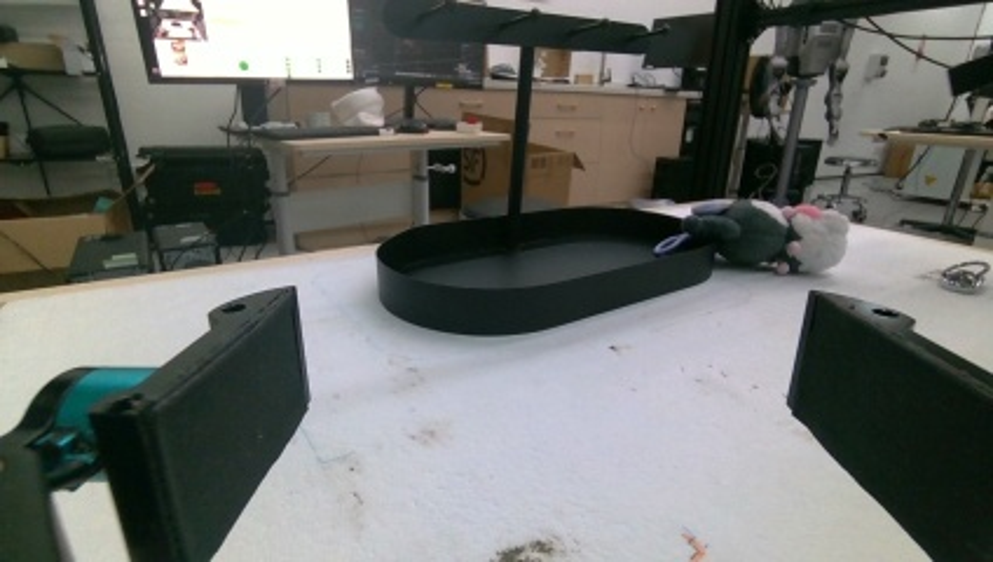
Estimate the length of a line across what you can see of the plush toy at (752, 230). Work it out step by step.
Physical size ≈ 5.4 cm
Endpoints: (749, 265), (755, 202)
Size in pixels = √((755 − 749)² + (265 − 202)²) = 63 px
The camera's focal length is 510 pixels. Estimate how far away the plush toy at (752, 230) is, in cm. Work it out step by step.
Depth = focal length × physical size ÷ size in pixels = 510 × 5.4 ÷ 63 = 43.7 cm
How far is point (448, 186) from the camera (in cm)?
269.1
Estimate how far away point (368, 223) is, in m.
2.077
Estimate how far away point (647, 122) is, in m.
3.380
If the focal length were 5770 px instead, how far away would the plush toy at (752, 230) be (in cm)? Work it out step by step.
Depth = focal length × physical size ÷ size in pixels = 5770 × 5.4 ÷ 63 = 494.6 cm
